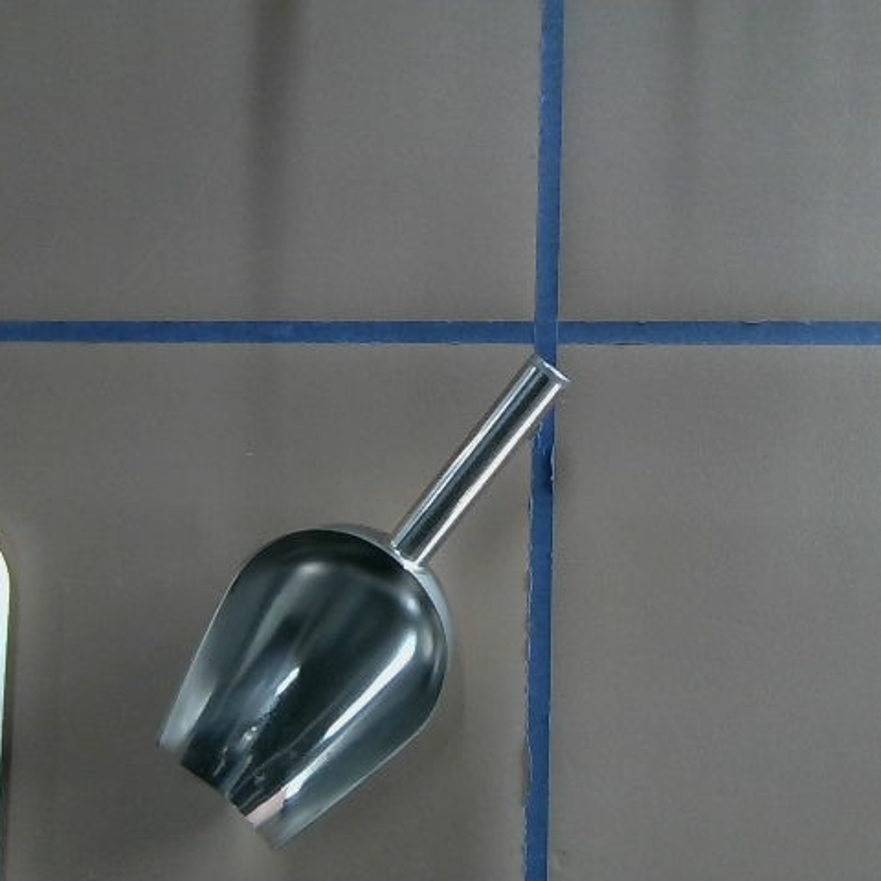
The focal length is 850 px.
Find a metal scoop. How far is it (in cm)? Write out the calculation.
Position in the image: (316, 670)
Edge pixels: (213, 784), (565, 380)
Apparent span = √((565 − 213)² + (784 − 380)²) = 536 px
Physical span ≈ 23.0 cm
Depth = focal length × physical span ÷ apparent span = 850 × 23.0 ÷ 536 = 36.5 cm
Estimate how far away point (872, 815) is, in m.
0.360
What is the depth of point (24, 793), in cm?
39.0
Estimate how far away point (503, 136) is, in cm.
38.6
